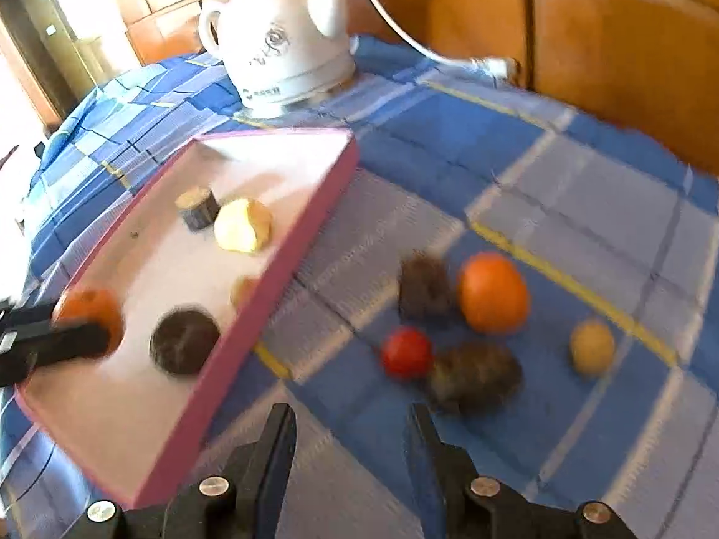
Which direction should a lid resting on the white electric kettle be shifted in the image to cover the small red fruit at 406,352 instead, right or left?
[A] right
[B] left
A
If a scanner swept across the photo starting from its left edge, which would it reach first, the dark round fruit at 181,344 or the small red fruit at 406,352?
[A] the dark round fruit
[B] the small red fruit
A
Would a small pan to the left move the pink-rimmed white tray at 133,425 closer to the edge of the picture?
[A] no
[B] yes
A
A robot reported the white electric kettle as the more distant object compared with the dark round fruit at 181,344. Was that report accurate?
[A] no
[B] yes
B
